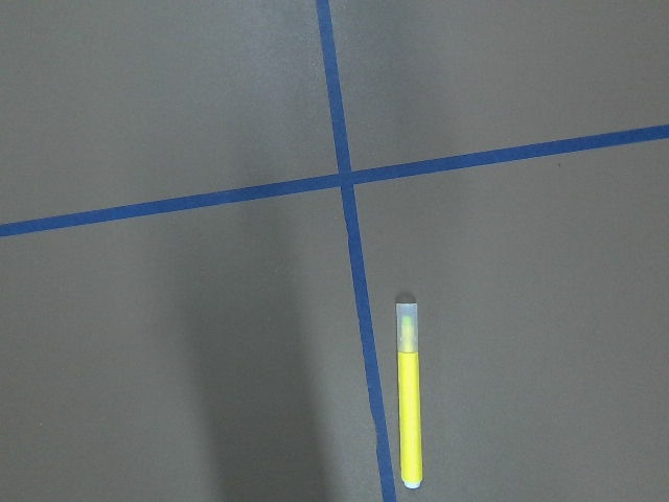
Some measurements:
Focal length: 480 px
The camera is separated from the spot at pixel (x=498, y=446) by 14.2 inches.
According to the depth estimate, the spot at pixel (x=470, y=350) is 14.3 inches from the camera.
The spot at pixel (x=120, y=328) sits 15.0 inches from the camera.
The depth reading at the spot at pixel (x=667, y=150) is 14.1 inches.
